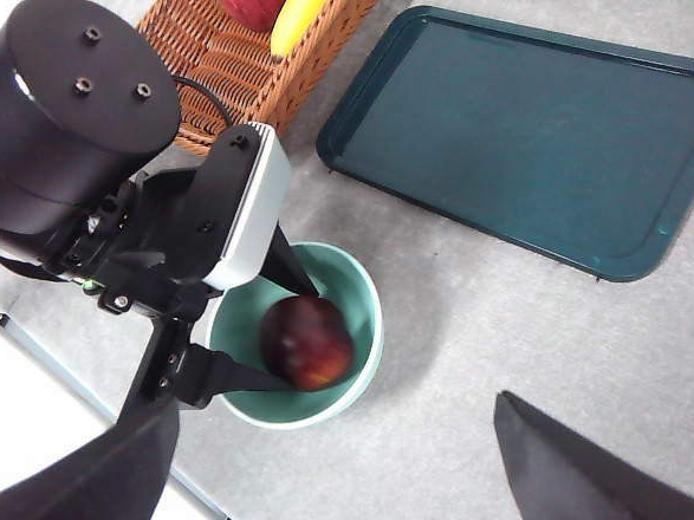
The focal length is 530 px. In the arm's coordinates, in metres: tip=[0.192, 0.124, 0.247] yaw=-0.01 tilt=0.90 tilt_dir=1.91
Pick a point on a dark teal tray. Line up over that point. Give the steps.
Dark teal tray: at (517, 130)
Going straight down, the gripper lands at: (485, 494)
Error right in the image ≈ 0.052 m
Error up in the image ≈ 0.242 m
Image right, in the arm's axes = (cos(yaw), sin(yaw)) = (cos(-0.01), sin(-0.01)) = (1.000, -0.010)
Image up, in the arm's axes = (-sin(yaw), cos(yaw)) = (0.010, 1.000)
Move = error right × image right + error up × image up = 0.052 × (1.000, -0.010) + 0.242 × (0.010, 1.000) = (0.054, 0.241) m
Target = tip + move = (0.192, 0.124) + (0.054, 0.241) = (0.246, 0.365) m
Length of the move = √(0.054² + 0.241²) = 0.247 m
Lined up before the move (within 0.02 m)? 0.247 ≥ 0.02, so no
